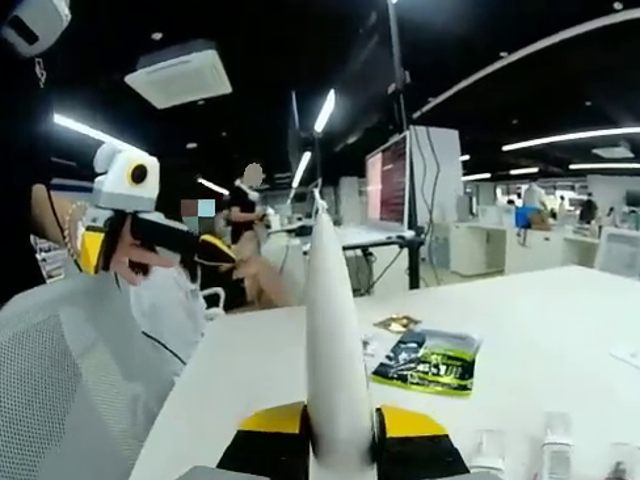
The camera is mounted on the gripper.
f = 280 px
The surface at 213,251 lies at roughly 28.4 cm from the camera.
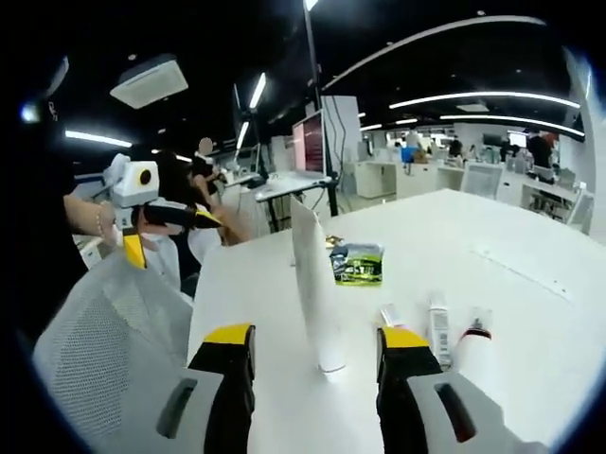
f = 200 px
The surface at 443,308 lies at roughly 20.4 cm from the camera.
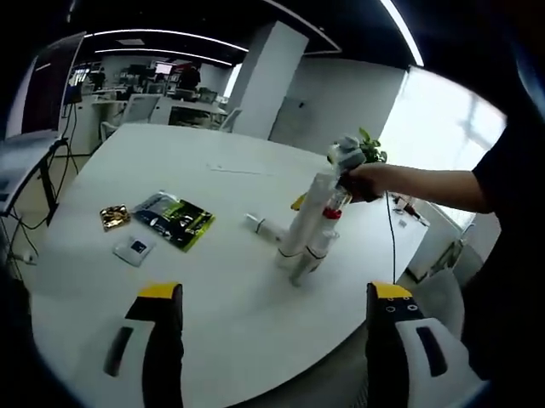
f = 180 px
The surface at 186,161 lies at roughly 54.5 cm from the camera.
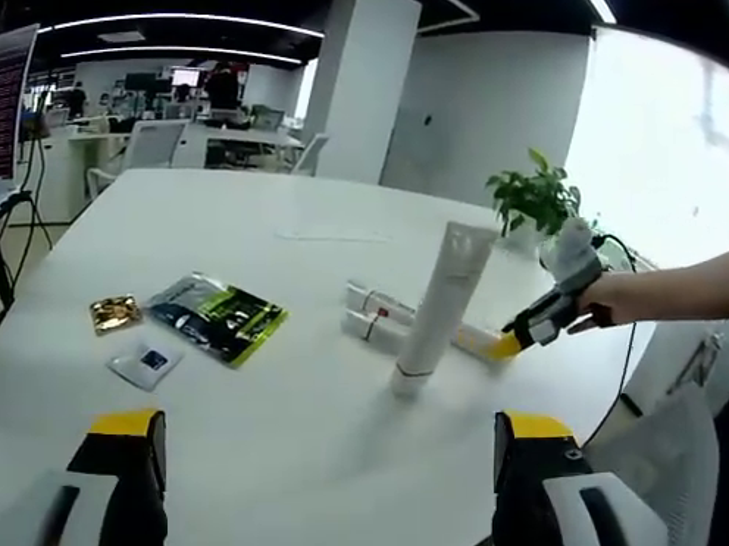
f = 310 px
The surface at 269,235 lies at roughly 58.9 cm from the camera.
